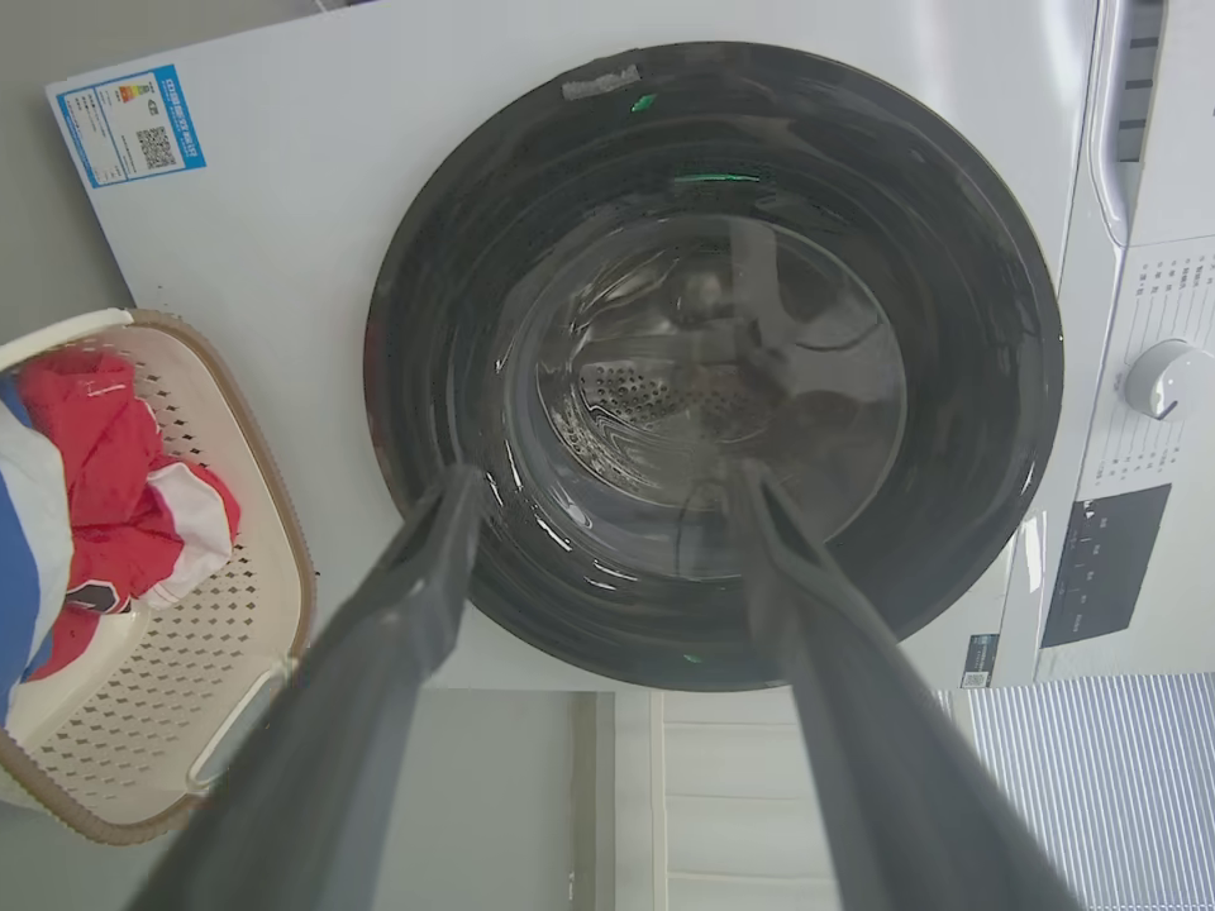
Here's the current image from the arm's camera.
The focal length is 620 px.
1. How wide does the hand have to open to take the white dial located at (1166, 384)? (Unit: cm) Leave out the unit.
5.3
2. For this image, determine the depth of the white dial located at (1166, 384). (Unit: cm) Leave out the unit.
42.1
